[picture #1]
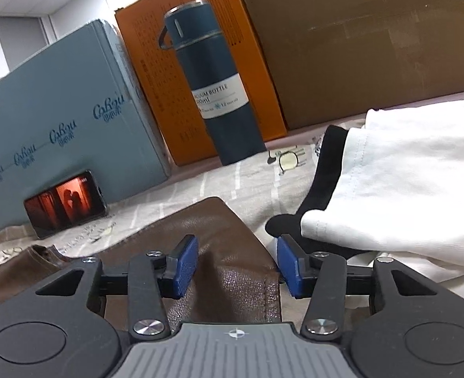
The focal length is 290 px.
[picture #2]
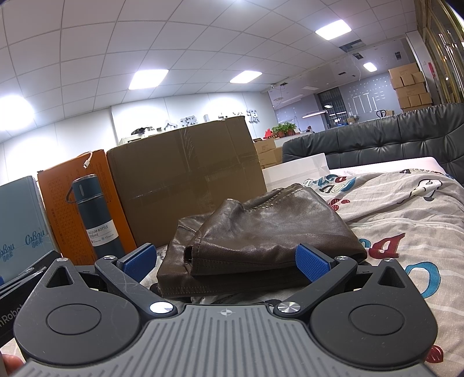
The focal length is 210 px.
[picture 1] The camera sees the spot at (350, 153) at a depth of 20.2 cm.
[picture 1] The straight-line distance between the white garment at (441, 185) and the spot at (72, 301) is 19.6 cm.
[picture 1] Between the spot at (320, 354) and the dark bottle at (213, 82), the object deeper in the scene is the dark bottle at (213, 82).
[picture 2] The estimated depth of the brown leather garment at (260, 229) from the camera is 26.9 cm.
